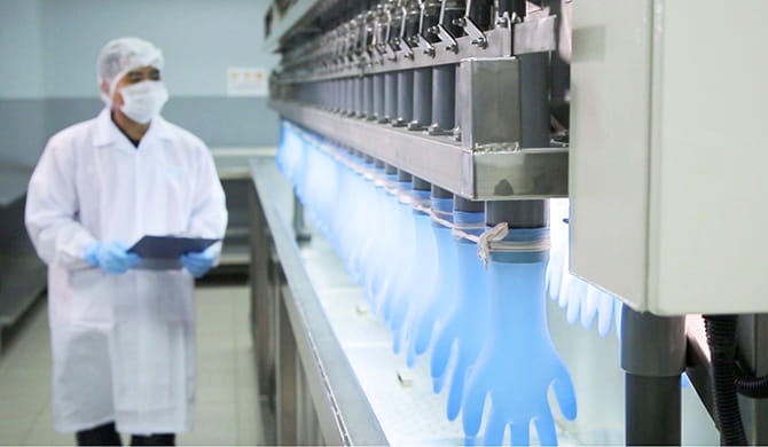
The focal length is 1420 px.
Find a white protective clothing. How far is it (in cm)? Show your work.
Pixel: (132, 306)
Edge pixels: (107, 109), (120, 430)
Apparent size = sqrt((120 - 107)^2 + (430 - 109)^2) = 321 px
Actual size: about 100.4 cm
Distance = focal length * actual size / apparent size = 1420 * 100.4 / 321 = 444.1 cm
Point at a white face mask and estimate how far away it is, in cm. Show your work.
Pixel: (143, 100)
Edge pixels: (123, 111), (164, 88)
Apparent size = sqrt((164 - 123)^2 + (111 - 88)^2) = 47 px
Actual size: about 15.0 cm
Distance = focal length * actual size / apparent size = 1420 * 15.0 / 47 = 453.2 cm
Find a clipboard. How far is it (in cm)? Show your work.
Pixel: (167, 250)
Edge pixels: (128, 252), (220, 240)
Apparent size = sqrt((220 - 128)^2 + (252 - 240)^2) = 93 px
Actual size: about 28.0 cm
Distance = focal length * actual size / apparent size = 1420 * 28.0 / 93 = 427.5 cm
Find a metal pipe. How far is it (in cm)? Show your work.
Pixel: (443, 100)
Edge pixels: (441, 134), (445, 65)
Apparent size = sqrt((445 - 441)^2 + (134 - 65)^2) = 69 px
Actual size: about 13.2 cm
Distance = focal length * actual size / apparent size = 1420 * 13.2 / 69 = 271.7 cm
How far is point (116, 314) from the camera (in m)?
4.406
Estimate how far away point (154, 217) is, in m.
4.470
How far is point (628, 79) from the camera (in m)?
2.141
